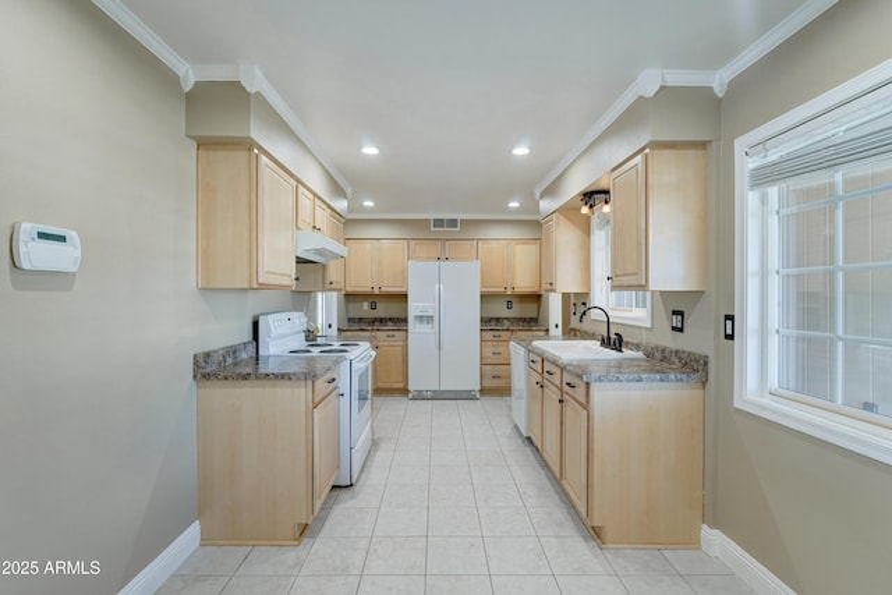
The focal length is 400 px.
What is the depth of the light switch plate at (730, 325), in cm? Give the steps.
Edge pixels: (729, 314), (729, 340)
Actual size ~ 13.3 cm
Apparent size = 340 - 314 = 26 px
Depth = focal length * actual size / apparent size = 400 * 13.3 / 26 = 204.6 cm
